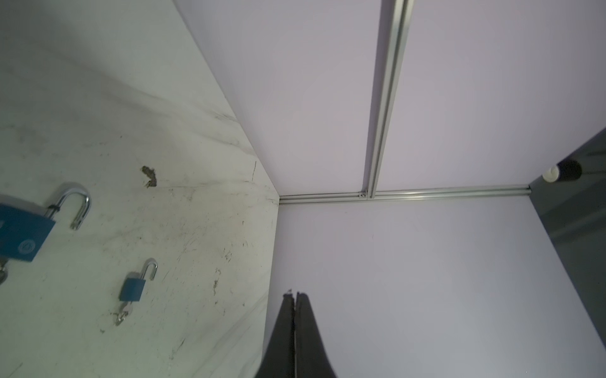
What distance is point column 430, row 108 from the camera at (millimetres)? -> 525
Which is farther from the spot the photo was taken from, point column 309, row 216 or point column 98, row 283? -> point column 309, row 216
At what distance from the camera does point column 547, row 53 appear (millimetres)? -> 410
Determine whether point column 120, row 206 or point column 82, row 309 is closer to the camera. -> point column 82, row 309
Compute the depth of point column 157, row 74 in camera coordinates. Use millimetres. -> 327
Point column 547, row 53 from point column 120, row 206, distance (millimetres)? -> 763
